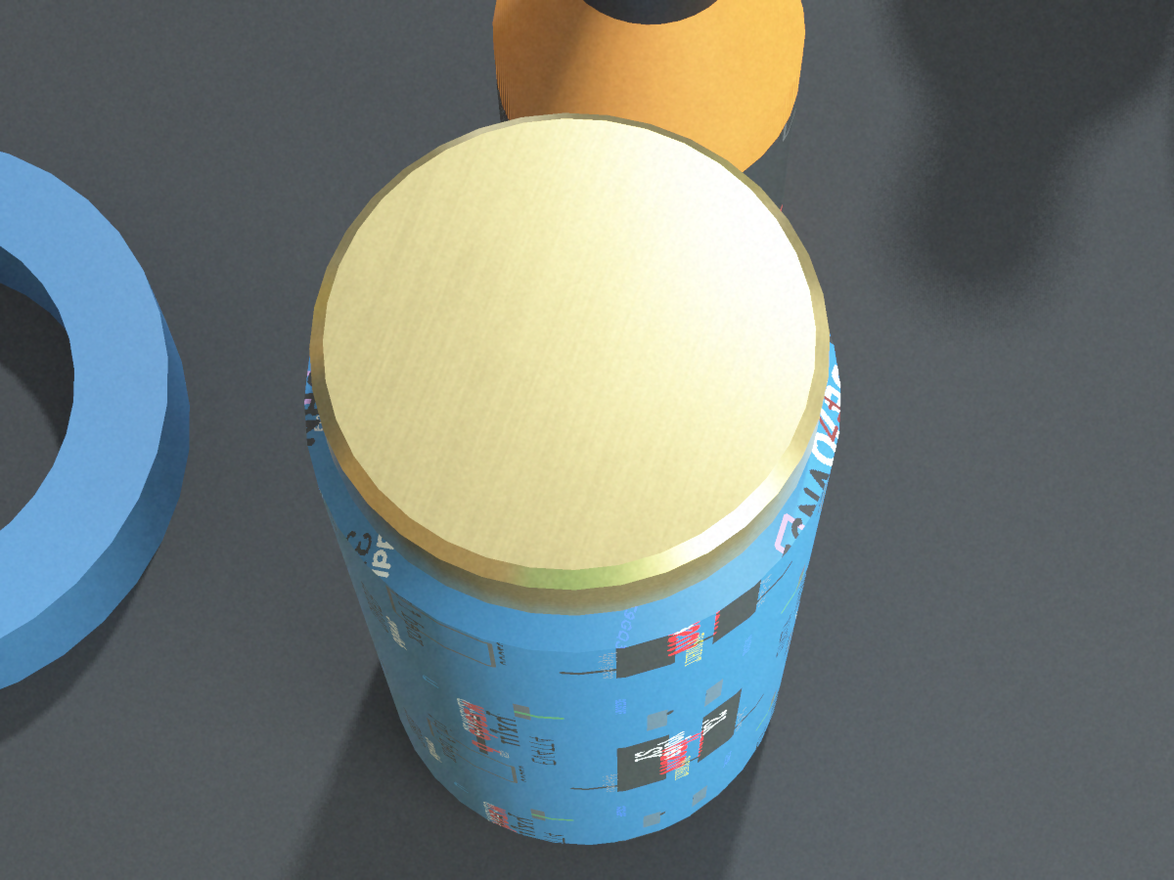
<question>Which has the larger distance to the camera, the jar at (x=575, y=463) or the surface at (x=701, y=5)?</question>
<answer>The surface at (x=701, y=5) is further.</answer>
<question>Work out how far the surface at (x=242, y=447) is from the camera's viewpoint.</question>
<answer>The depth is 0.463 metres.</answer>
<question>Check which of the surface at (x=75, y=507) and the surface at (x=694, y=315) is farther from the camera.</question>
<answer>That would be the surface at (x=75, y=507).</answer>
